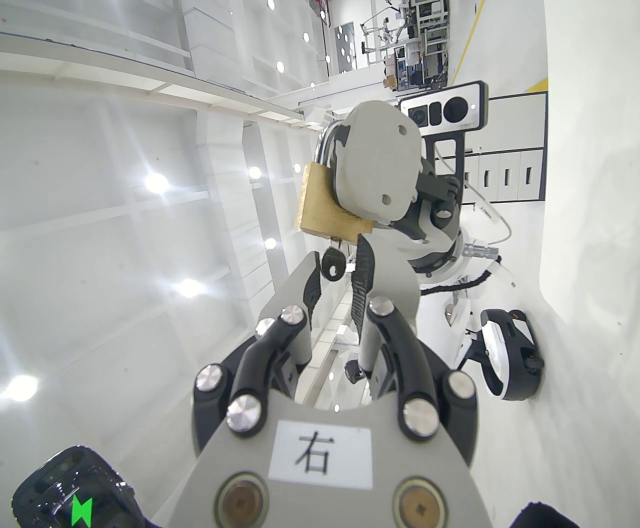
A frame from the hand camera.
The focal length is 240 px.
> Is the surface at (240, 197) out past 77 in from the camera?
yes
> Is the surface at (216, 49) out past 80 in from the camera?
yes
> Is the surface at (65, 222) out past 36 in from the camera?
yes
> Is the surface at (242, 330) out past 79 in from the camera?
yes
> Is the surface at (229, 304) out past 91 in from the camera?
yes
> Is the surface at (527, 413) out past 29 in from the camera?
yes
